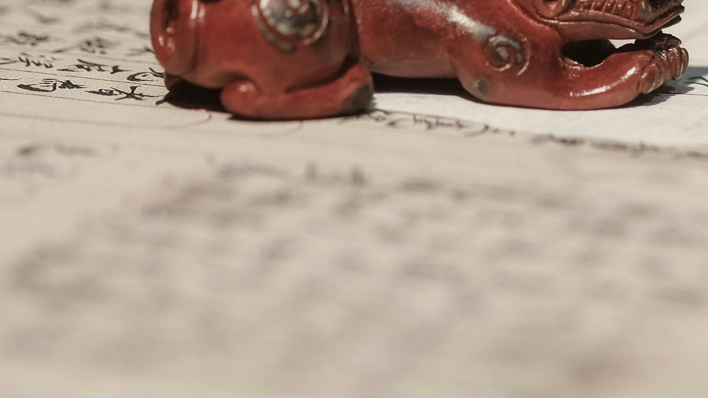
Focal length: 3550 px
(1) Say the depth of the red carved stone figurine. Use mm.
Solution: 387 millimeters
